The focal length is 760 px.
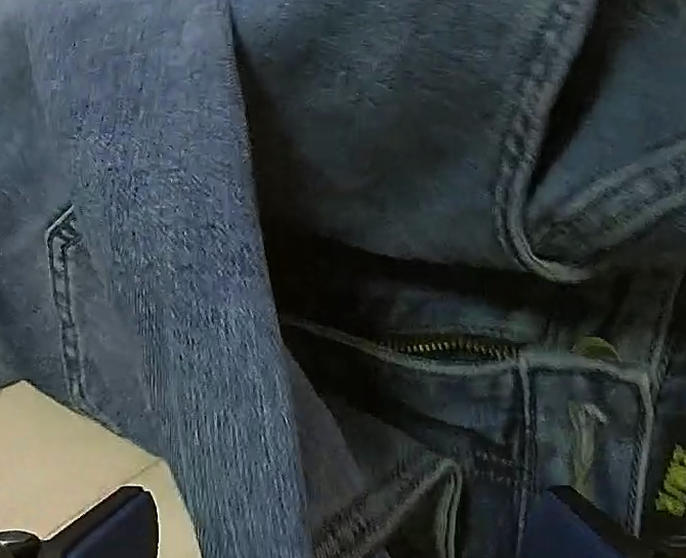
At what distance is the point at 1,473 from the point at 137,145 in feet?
0.544

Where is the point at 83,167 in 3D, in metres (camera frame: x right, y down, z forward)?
(-0.057, -0.025, 0.161)

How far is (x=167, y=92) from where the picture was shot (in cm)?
15.7

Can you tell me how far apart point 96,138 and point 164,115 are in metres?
0.018

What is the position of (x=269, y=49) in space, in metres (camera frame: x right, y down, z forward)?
(-0.017, -0.054, 0.174)

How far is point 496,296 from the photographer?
8.57 inches

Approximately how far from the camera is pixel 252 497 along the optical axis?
131 millimetres

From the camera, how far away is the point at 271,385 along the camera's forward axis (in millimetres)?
132

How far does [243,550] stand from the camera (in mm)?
131

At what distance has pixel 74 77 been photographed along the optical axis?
6.58 inches

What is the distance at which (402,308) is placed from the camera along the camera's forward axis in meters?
0.224

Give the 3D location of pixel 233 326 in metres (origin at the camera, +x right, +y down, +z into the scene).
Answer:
(-0.020, 0.008, 0.137)

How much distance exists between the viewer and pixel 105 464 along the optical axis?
24.9cm

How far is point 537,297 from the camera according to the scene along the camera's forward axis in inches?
8.44
